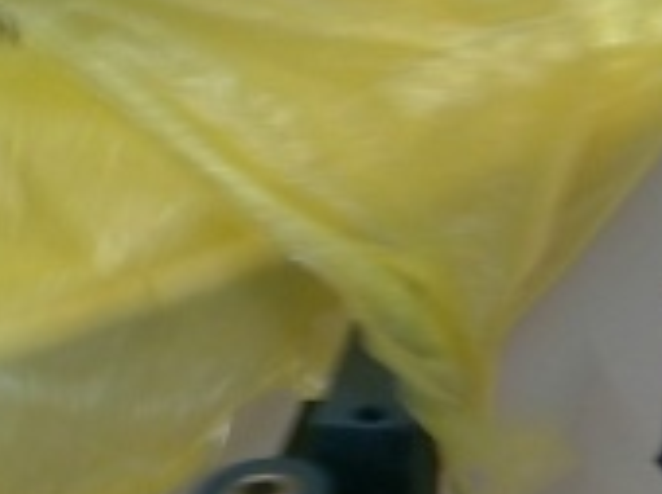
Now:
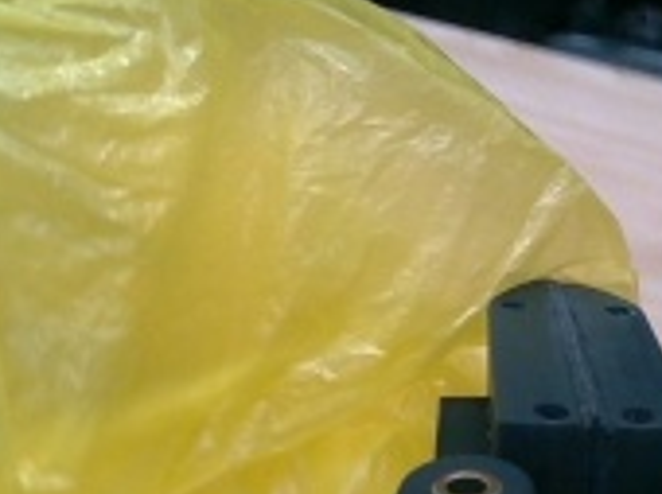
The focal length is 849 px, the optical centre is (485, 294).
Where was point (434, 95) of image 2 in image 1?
out of view
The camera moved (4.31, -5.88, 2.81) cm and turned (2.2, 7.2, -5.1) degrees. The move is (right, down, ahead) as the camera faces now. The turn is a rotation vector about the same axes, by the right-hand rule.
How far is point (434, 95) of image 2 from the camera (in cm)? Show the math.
Match in image 1: out of view, so can't triangulate
Estimated depth ≈ 13.6 cm
